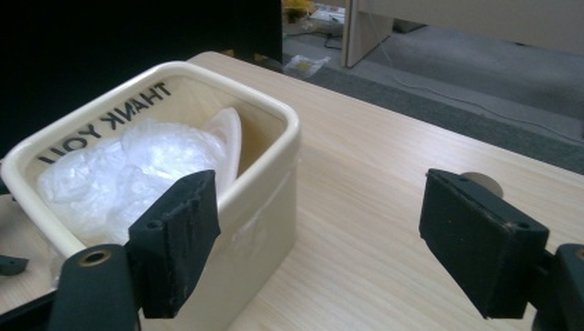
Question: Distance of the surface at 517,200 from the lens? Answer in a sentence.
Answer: From the lens, the surface at 517,200 is about 329 mm away.

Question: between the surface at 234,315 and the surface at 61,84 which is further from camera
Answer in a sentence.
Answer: Of the surface at 234,315 and the surface at 61,84, the camera is farther from the surface at 61,84.

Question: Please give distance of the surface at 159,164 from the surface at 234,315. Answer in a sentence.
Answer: The surface at 234,315 lies at a distance from the surface at 159,164 of about 145 mm.

